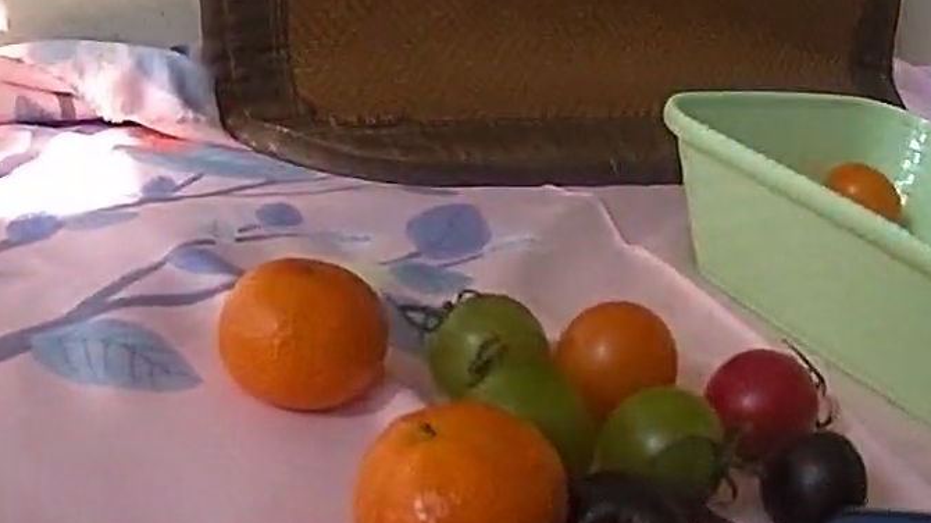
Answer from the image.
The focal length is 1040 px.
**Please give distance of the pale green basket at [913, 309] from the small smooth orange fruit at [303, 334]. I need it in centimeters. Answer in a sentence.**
The 3D distance between the pale green basket at [913, 309] and the small smooth orange fruit at [303, 334] comes to 16.4cm.

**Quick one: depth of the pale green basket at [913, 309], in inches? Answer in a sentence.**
Along the camera's viewing axis, the pale green basket at [913, 309] is 9.8in out.

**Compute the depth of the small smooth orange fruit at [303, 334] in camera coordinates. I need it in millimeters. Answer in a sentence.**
The small smooth orange fruit at [303, 334] lies at roughly 222mm from the camera.

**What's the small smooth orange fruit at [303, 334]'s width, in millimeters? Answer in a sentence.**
The span of the small smooth orange fruit at [303, 334] from edge to edge is 38mm.

